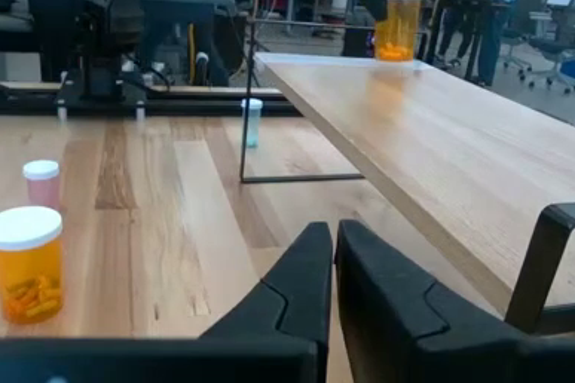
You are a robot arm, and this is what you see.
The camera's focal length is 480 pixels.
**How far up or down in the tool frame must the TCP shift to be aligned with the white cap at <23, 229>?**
down: 9.0 centimetres

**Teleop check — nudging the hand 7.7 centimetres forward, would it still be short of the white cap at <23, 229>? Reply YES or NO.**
YES

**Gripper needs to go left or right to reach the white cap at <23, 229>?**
left

